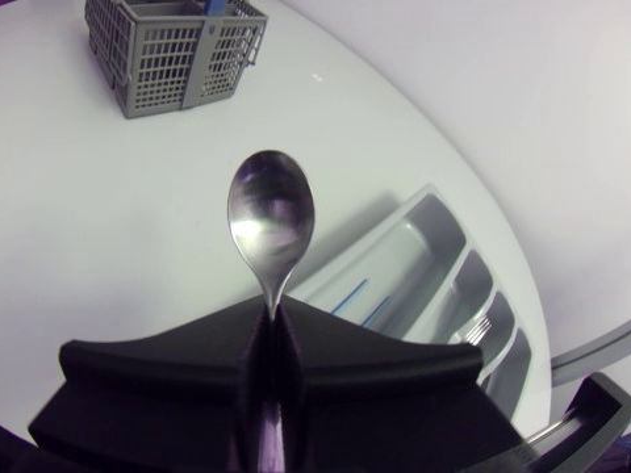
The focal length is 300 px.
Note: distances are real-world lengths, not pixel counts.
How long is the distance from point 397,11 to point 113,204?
0.723 metres

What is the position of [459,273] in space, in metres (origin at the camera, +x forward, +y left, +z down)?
(0.353, -0.187, 0.049)

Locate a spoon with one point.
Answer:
(272, 217)

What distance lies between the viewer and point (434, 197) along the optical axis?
1.103ft

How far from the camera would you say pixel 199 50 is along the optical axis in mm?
223

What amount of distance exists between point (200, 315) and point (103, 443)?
187 millimetres

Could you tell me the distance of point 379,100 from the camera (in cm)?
54.8

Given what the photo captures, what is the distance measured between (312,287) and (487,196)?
569 mm

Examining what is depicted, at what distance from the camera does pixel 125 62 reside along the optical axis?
0.630 ft

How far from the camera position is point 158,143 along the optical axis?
0.253 meters

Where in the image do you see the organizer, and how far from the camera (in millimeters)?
(434, 277), 303 millimeters

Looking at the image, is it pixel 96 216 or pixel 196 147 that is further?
pixel 196 147

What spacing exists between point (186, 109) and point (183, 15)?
0.363ft

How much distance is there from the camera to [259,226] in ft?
0.323

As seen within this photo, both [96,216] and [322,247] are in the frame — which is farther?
[322,247]

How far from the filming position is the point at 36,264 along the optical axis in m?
0.147

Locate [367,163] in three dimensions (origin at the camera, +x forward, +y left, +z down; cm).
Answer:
(40.2, -7.3, -10.0)

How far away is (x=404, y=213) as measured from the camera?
0.937 ft

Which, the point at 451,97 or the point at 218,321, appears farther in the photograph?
the point at 451,97
